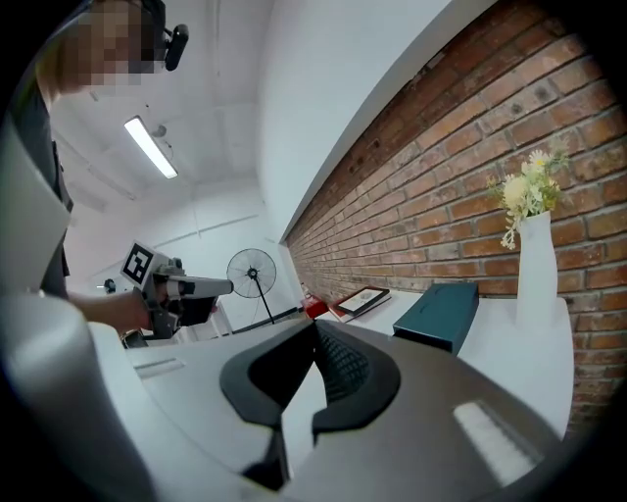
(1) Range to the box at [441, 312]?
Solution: 27.4 centimetres.
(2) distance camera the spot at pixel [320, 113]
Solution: 51.4 centimetres.
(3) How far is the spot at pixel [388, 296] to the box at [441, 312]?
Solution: 33.0 centimetres.
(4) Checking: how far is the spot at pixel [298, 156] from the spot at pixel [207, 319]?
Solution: 96.9 centimetres.
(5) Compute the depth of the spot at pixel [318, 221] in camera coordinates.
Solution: 123.2 centimetres.
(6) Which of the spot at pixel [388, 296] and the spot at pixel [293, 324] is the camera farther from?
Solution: The spot at pixel [388, 296].
